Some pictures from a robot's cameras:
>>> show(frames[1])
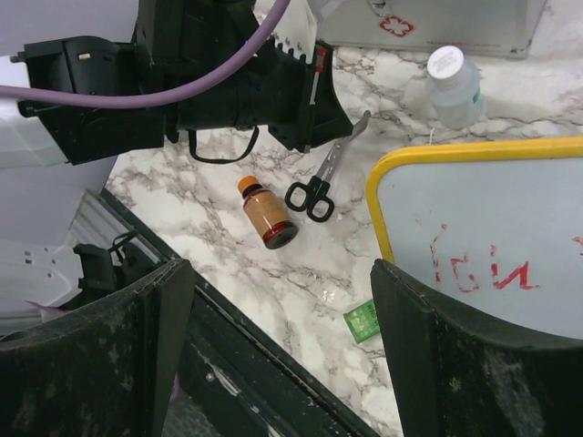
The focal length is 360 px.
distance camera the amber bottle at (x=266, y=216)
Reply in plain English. The camera is 43.2 cm from the amber bottle at (x=266, y=216).
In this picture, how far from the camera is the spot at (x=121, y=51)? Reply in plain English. Approximately 25.9 cm.
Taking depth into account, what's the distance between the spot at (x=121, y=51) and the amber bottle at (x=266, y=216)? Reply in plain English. roughly 22.9 cm
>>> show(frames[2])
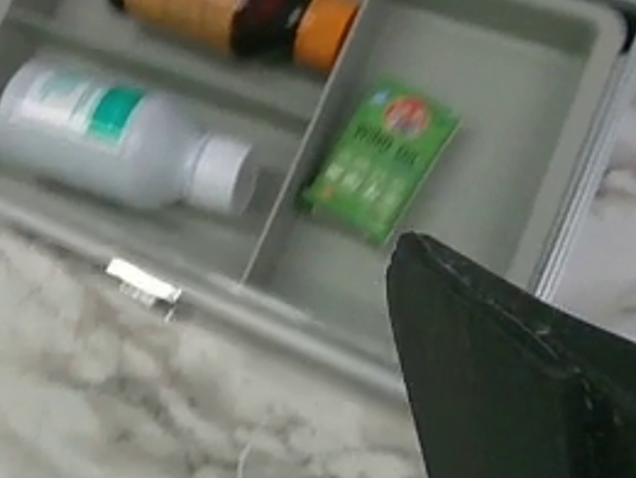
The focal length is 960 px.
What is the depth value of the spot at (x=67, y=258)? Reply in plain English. Somewhere near 47.2 cm.
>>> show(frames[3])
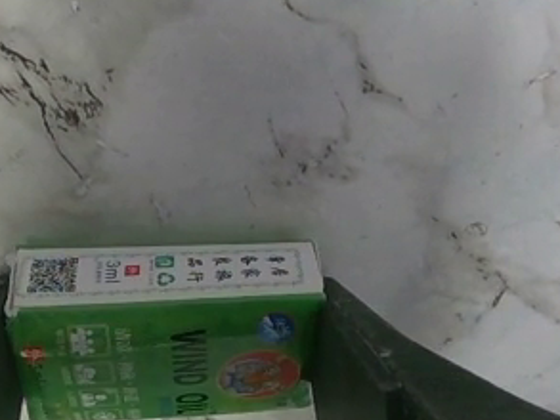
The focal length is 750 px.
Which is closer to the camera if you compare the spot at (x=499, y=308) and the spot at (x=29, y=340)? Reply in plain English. The closer one is the spot at (x=29, y=340).
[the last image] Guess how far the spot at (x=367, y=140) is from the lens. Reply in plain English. The camera is 13.0 cm from the spot at (x=367, y=140).
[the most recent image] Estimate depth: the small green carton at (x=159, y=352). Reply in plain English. Its depth is about 13.3 cm.
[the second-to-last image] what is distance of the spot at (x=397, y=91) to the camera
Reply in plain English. It's about 37.4 cm away.
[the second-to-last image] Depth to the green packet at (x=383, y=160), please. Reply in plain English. I'd say 36.6 cm.
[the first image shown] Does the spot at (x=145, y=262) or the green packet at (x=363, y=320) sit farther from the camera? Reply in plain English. The spot at (x=145, y=262) is deeper.
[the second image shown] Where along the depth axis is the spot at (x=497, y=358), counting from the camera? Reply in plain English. Roughly 10.7 cm.
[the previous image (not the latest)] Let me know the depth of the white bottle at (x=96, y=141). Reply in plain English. I'd estimate 35.6 cm.
